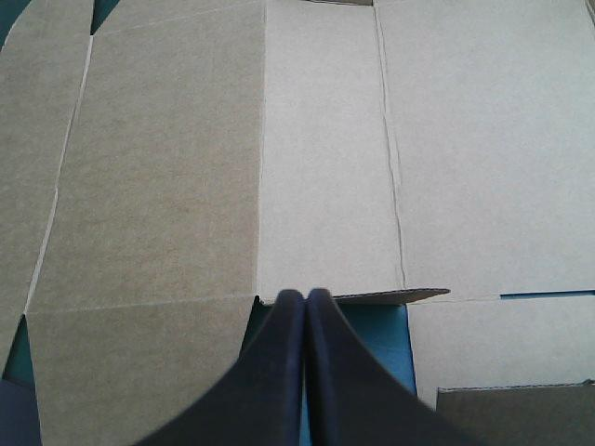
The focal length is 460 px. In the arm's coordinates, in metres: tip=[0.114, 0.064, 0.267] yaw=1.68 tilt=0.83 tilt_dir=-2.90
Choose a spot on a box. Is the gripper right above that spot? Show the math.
Box: at (325, 139)
Going straight down, the gripper lands at: (338, 384)
Gap right in the picture ≈ -0.005 m
Gap up in the picture ≈ 0.183 m
Picture right, in the arm's axes = (cos(yaw), sin(yaw)) = (cos(1.68), sin(1.68)) = (-0.109, 0.994)
Picture up, in the arm's axes = (-sin(yaw), cos(yaw)) = (-0.994, -0.109)
Move = gap right × picture right + gap up × picture up = -0.005 × (-0.109, 0.994) + 0.183 × (-0.994, -0.109) = (-0.181, -0.025) m
Target = tip + move = (0.114, 0.064) + (-0.181, -0.025) = (-0.067, 0.039) m
Length of the move = √((-0.181)² + (-0.025)²) = 0.183 m
Lined up (within 0.02 m)? 0.183 ≥ 0.02, so no
